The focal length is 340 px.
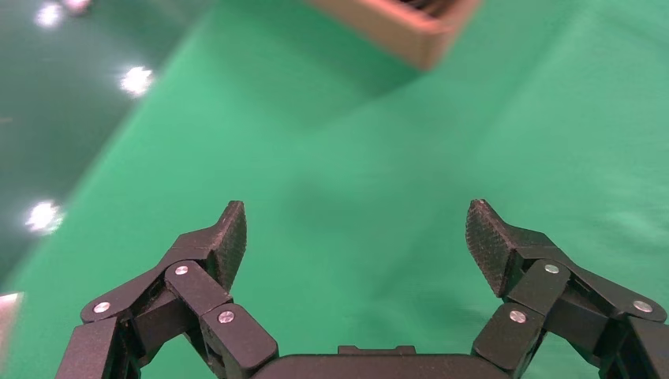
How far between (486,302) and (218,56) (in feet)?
0.97

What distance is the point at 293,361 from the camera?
7.2 cm

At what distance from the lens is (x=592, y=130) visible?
0.23 meters

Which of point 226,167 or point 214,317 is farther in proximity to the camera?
point 226,167

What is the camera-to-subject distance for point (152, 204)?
0.31 m

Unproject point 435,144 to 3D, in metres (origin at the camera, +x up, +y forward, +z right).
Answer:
(0.036, 0.250, 0.073)

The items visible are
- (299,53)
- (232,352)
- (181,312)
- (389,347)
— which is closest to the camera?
(232,352)

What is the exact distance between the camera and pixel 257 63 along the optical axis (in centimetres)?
29.6

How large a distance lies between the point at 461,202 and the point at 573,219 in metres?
0.07

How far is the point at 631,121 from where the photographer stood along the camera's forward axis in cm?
21.9

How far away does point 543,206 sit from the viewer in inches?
8.96

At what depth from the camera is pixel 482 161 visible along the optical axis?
24.1cm

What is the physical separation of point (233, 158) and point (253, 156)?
0.02 metres

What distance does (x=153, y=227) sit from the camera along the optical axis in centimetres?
30.6

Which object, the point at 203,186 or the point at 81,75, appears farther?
the point at 81,75

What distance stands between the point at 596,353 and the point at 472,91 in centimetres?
19.2

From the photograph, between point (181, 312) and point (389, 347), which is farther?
point (389, 347)

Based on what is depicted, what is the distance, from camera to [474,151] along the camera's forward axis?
243 mm

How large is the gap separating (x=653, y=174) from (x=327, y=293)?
229 millimetres

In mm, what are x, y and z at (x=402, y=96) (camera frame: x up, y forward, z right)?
(74, 261, 51)

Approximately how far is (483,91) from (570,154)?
7.2 centimetres

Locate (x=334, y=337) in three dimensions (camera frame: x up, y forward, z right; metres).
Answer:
(-0.107, 0.255, 0.000)

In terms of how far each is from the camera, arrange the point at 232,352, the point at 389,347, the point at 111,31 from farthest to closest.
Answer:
the point at 111,31 > the point at 389,347 > the point at 232,352
